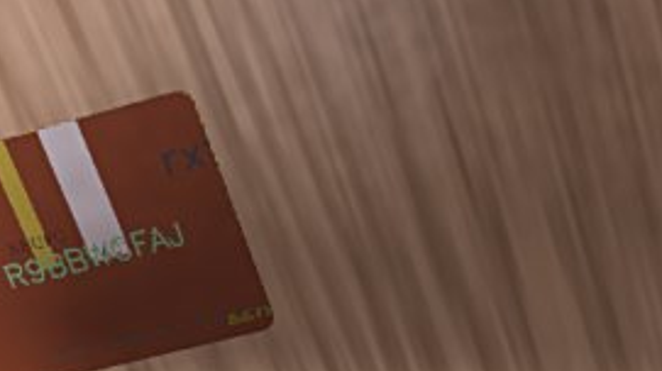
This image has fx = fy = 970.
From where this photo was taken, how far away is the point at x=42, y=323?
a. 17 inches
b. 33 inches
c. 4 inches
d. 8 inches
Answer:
d.
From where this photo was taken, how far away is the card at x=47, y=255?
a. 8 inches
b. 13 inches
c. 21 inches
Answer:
a.
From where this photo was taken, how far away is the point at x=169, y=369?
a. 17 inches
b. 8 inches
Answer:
b.
